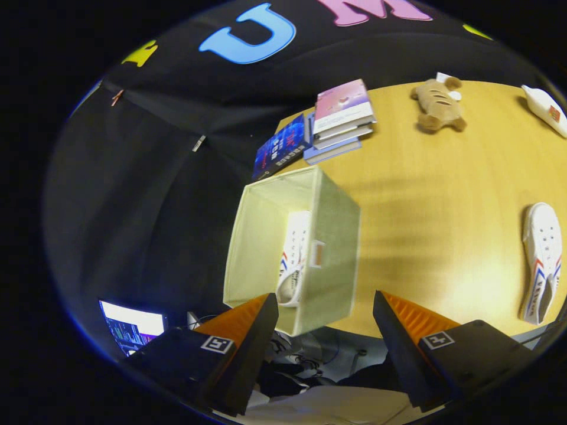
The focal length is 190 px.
Would you say the surface at <307, 316> lies more than 16 centimetres from where the camera is?
yes
Give me the range from the camera to the wooden table seen at <445, 200>. Roughly is fine. Use a full sentence.
The distance from the camera to the wooden table seen at <445, 200> comes out to 27 centimetres.
I'd like the distance from the camera to the dark blue book seen at <281, 146>. Roughly is fine. Use a full sentence.
The depth of the dark blue book seen at <281, 146> is 59 centimetres.
